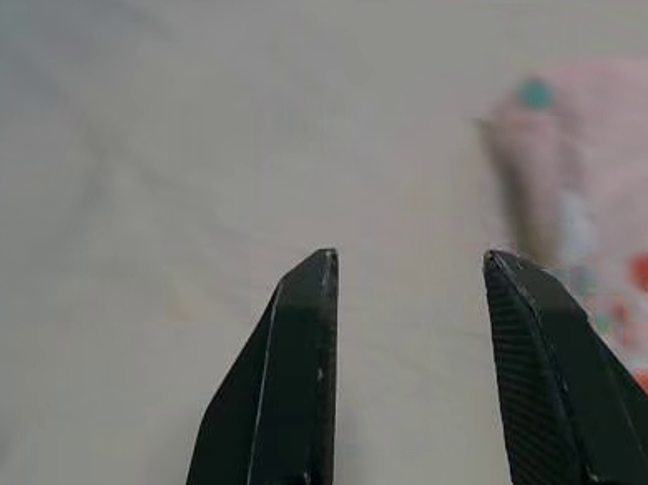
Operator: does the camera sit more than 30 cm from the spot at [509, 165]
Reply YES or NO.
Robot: YES
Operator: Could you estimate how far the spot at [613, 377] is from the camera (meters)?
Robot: 0.078 m
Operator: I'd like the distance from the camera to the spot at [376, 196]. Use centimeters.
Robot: 54.0 cm
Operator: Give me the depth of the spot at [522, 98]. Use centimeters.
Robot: 50.0 cm
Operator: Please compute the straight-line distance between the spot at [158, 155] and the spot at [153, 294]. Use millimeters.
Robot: 137 mm
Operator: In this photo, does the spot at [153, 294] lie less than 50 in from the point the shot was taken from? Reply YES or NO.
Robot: YES
